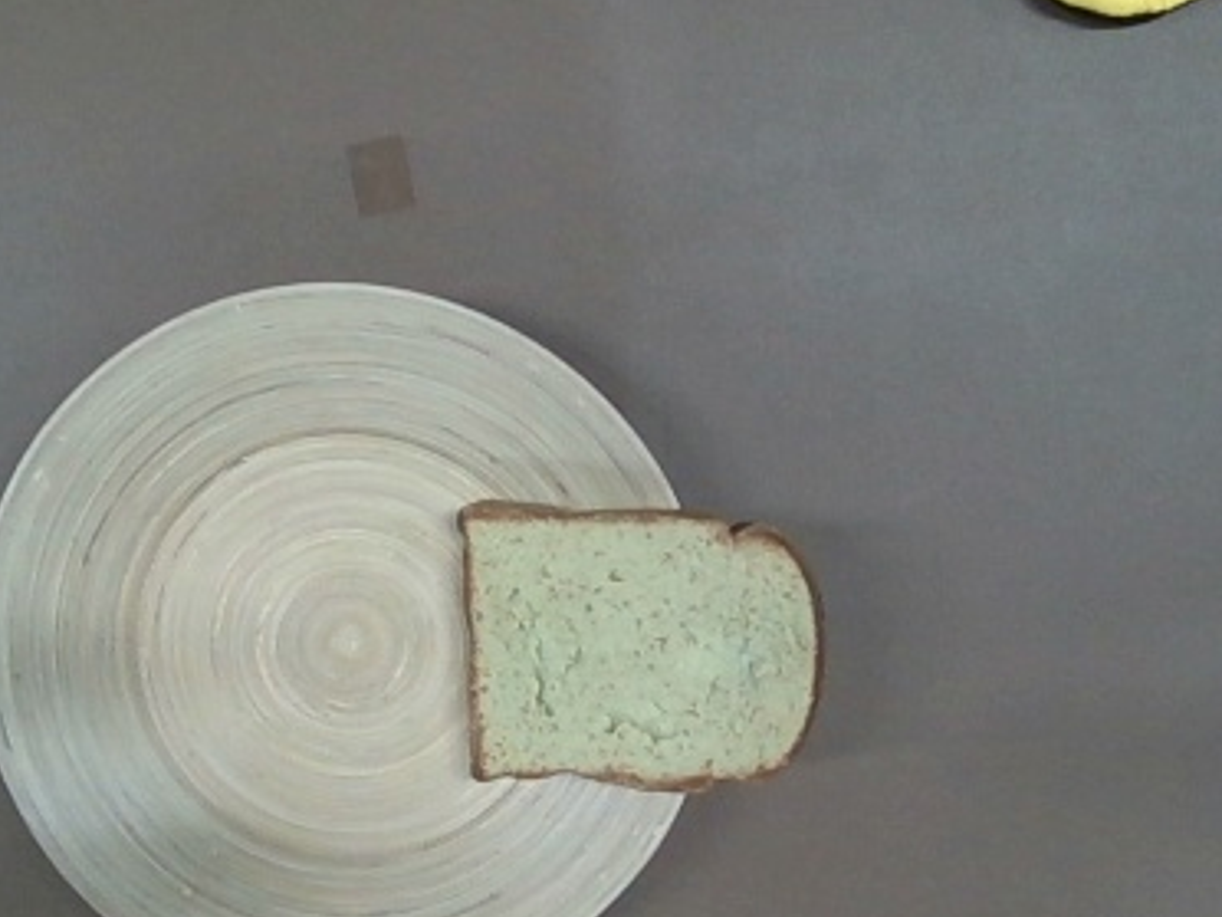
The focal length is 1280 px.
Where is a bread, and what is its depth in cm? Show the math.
Pixel: (635, 645)
Opposite edges: (467, 640), (819, 658)
Apparent size = √((819 − 467)² + (658 − 640)²) = 352 px
True size ≈ 14.0 cm
Depth = focal length × true size / apparent size = 1280 × 14.0 / 352 = 50.9 cm
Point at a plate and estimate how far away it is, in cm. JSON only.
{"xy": [257, 639], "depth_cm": 54.7}
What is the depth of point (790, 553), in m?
0.473
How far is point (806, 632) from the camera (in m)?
0.476
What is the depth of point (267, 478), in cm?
53.1
